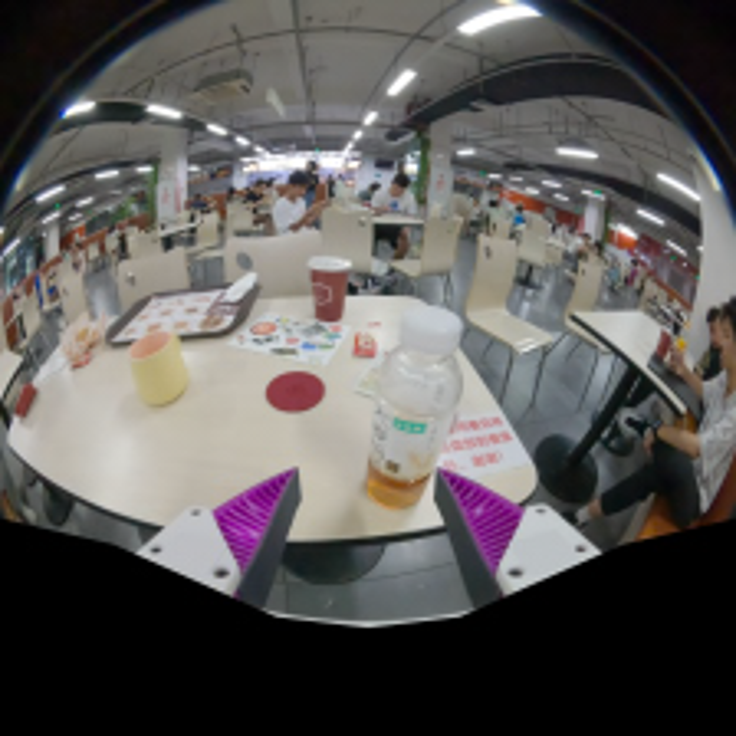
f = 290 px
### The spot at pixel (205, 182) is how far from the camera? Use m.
5.640 metres

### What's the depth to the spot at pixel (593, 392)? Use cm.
176.8 centimetres

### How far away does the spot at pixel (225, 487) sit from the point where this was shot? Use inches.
10.8 inches

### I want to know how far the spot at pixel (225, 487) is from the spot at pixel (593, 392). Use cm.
247.2 centimetres

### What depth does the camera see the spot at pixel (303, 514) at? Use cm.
26.4 centimetres

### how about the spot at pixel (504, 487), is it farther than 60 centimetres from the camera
No

